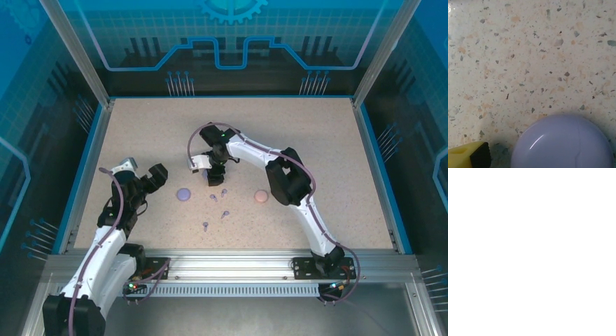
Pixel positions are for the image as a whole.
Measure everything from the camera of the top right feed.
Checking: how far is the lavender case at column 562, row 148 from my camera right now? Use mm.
approximately 84 mm

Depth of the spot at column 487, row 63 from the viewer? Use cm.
approximately 10.2 cm

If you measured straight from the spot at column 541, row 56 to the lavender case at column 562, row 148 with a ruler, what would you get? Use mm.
approximately 47 mm

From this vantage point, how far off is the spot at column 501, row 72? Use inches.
approximately 4.0 in

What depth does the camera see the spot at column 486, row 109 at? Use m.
approximately 0.104 m

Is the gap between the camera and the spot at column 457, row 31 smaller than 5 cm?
no

